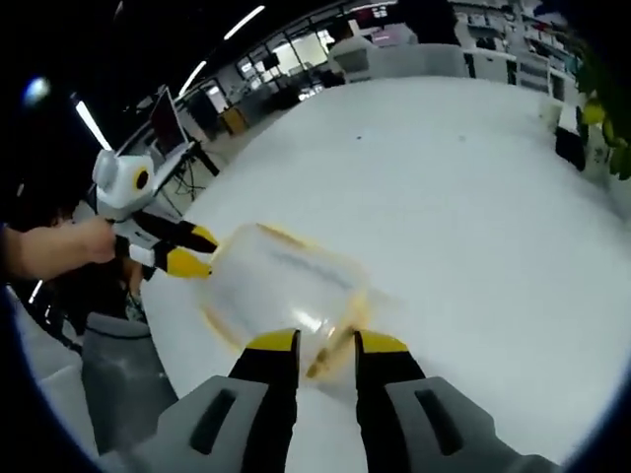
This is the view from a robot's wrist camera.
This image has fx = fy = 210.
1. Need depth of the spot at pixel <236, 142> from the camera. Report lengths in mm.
That's 3841 millimeters.
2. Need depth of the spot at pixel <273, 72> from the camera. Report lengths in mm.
That's 3740 millimeters.
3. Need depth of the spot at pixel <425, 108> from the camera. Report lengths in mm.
That's 387 millimeters.
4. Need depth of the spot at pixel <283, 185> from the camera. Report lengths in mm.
That's 387 millimeters.
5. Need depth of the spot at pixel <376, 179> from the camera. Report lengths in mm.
That's 296 millimeters.
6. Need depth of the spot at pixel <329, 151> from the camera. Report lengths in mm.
That's 401 millimeters.
